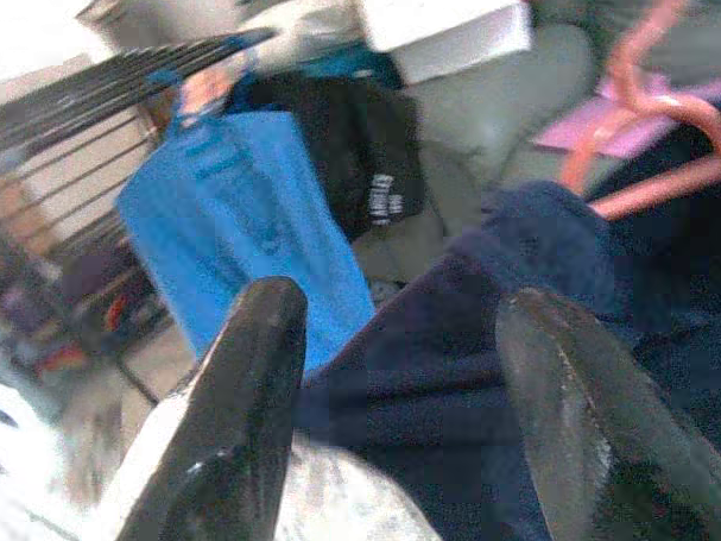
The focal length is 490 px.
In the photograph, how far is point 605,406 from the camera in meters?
0.062

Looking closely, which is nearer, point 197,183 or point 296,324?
point 296,324

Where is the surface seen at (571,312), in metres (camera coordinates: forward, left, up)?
(0.081, -0.036, -0.007)

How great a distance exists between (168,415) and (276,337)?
0.064 ft

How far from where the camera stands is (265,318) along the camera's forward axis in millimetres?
79

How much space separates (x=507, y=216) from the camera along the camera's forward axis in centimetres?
18.5

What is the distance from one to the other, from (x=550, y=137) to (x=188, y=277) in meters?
0.750

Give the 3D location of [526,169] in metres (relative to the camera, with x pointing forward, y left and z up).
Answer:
(0.911, -0.318, 0.193)

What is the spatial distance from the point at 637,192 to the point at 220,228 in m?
0.781

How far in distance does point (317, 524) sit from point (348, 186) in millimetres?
665

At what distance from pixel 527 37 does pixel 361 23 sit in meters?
0.425

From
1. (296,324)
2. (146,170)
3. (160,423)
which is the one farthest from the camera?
(146,170)

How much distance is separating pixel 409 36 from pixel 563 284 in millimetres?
1047

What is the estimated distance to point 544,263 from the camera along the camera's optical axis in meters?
0.185

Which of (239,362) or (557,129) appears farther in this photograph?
(557,129)

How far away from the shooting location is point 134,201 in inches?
34.01

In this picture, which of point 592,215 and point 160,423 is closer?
point 160,423

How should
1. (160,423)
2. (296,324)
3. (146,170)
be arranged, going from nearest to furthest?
(160,423) < (296,324) < (146,170)

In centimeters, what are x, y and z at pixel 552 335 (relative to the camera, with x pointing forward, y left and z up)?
(7.5, -3.0, -1.0)

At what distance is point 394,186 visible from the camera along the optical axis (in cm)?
94.3

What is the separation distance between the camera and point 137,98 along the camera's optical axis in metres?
0.784

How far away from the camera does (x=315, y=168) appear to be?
2.903 feet

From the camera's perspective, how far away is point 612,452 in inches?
2.30
